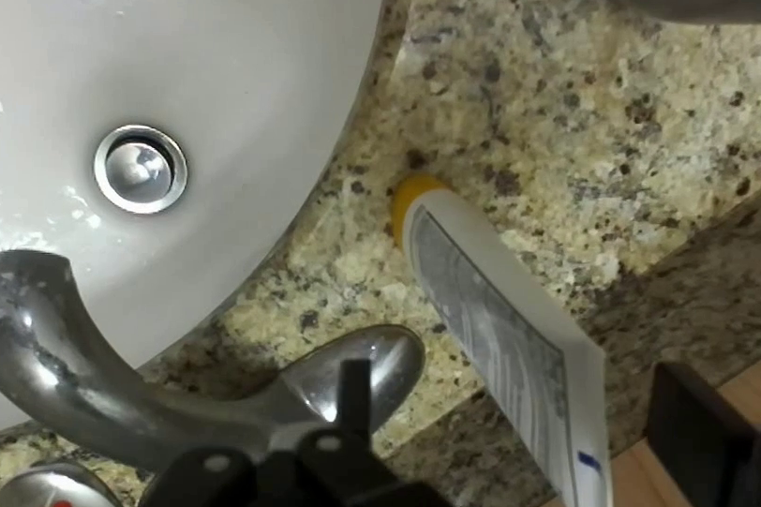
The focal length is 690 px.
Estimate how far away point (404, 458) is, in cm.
31.5
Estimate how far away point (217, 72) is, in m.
0.250
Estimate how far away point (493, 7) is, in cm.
24.6
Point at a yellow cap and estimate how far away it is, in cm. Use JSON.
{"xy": [415, 186], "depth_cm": 25.7}
